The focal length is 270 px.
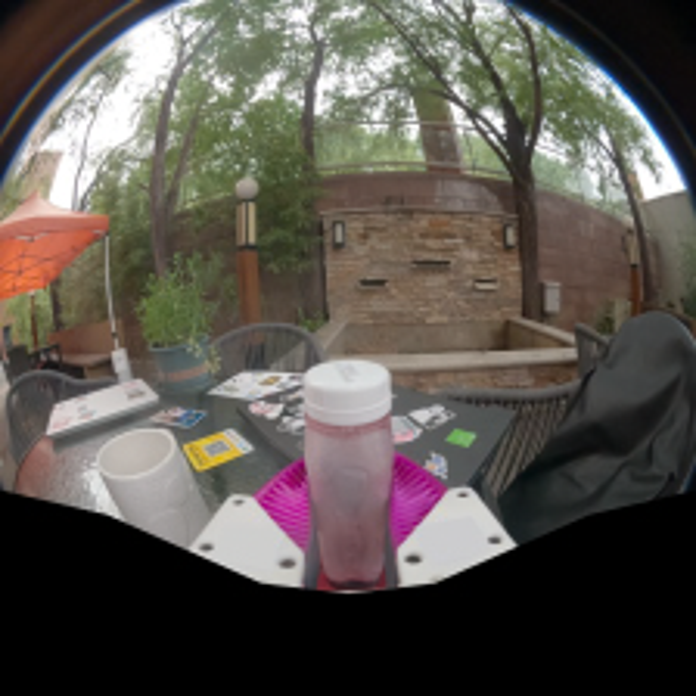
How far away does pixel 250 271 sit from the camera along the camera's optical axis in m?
2.398

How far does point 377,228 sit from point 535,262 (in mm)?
2080

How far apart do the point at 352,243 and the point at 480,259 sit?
1592 mm

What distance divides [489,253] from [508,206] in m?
0.765

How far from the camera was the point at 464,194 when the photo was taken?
2799 mm

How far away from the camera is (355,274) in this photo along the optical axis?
3.165m

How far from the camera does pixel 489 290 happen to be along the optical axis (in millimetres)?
3043

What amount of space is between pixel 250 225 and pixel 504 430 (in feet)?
8.692

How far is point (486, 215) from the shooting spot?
9.270 feet

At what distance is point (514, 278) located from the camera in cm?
296.1

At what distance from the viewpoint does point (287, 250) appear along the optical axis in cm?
266.7

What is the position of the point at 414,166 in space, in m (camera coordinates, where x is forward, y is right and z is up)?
(2.770, 0.812, 2.251)

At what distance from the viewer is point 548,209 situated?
98.05 inches

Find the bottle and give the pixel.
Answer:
[349, 473]

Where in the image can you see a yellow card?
[215, 452]

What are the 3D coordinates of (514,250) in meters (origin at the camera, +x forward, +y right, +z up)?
(2.880, 2.131, 1.248)
